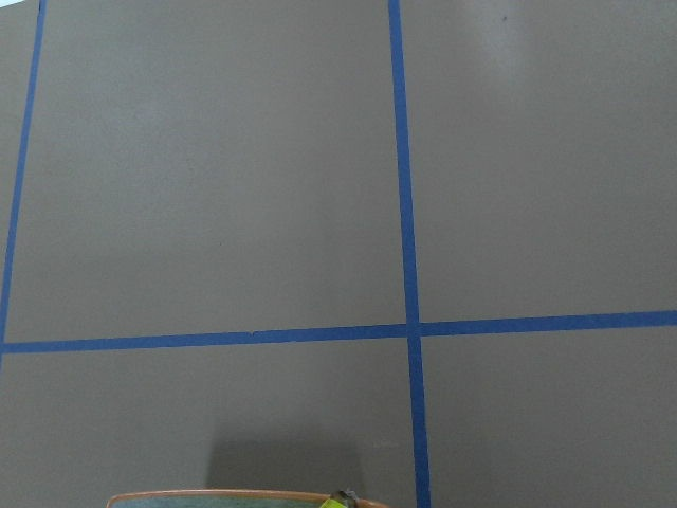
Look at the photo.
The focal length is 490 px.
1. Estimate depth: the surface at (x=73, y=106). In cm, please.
Depth: 51.2 centimetres.
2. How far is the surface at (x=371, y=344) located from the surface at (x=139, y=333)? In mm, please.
Around 210 millimetres, point to point.
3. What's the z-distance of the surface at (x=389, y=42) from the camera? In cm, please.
Close to 42.4 centimetres.
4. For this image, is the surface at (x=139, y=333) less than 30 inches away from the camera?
Yes.
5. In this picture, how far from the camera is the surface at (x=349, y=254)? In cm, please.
I'd estimate 39.6 centimetres.
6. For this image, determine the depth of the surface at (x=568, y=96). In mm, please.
Roughly 373 millimetres.
